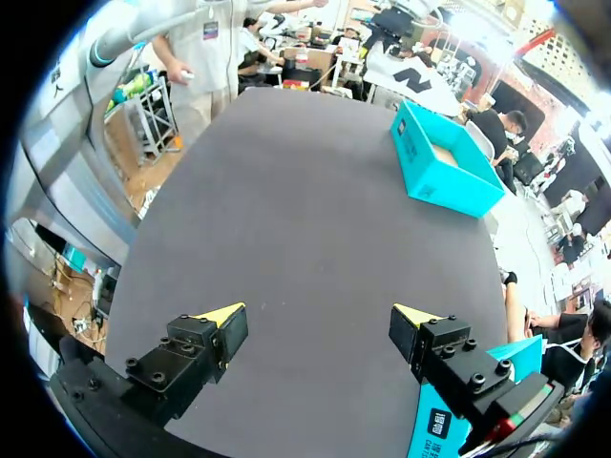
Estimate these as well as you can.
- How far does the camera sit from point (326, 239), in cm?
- About 38.9 centimetres.
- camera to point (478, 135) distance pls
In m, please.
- About 1.149 metres.
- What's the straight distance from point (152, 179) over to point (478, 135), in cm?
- About 287.8 centimetres.
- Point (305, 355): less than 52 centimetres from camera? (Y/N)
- Y.
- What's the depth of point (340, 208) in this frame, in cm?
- About 43.0 centimetres.
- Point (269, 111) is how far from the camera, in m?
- About 0.617 metres.
